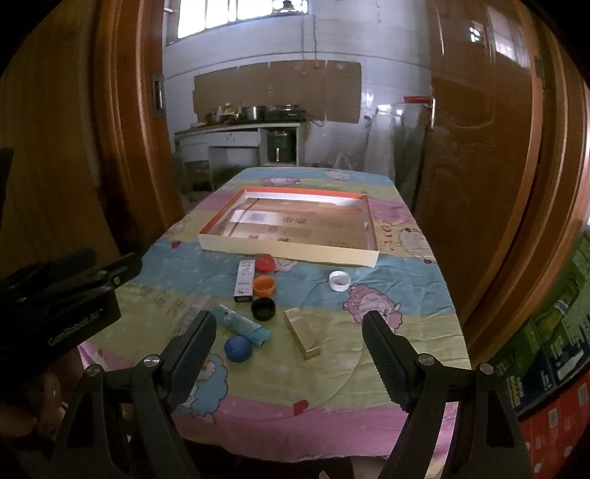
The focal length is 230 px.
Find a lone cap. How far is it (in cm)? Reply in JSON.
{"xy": [339, 280], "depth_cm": 31.0}
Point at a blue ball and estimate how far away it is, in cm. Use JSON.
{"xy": [238, 348], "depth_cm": 22.1}
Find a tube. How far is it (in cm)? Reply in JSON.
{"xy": [242, 324], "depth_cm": 25.0}
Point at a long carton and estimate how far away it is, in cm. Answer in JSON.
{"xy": [244, 280], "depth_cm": 31.2}
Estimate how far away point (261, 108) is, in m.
1.695
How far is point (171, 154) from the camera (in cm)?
42.4
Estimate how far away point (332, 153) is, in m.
2.112
